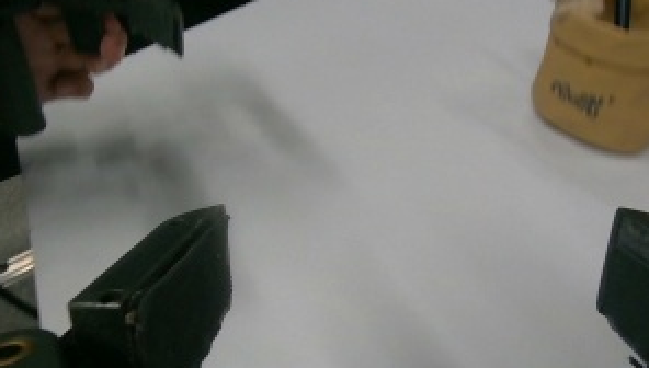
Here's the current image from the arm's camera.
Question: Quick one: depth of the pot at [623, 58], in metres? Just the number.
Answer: 0.221

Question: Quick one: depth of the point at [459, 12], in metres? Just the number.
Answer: 0.421

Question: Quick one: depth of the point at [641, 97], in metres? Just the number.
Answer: 0.229

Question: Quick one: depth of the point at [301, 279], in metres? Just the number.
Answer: 0.257

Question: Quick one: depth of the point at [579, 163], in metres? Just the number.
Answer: 0.264

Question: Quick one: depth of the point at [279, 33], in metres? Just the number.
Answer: 0.476

